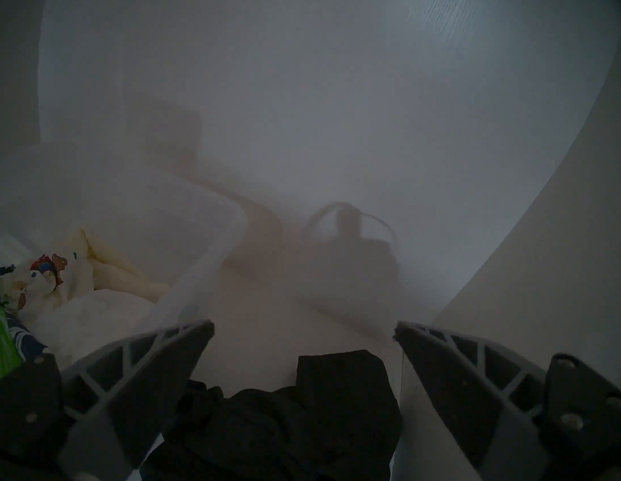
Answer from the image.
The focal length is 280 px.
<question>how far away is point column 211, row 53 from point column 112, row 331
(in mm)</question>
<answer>Roughly 375 mm.</answer>
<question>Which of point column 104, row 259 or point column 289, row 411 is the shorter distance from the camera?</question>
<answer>Going with point column 289, row 411.</answer>
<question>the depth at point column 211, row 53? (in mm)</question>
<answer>Somewhere near 357 mm.</answer>
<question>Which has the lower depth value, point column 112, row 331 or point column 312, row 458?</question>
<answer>Going with point column 312, row 458.</answer>
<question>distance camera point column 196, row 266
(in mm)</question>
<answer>Point column 196, row 266 sits about 229 mm away.</answer>
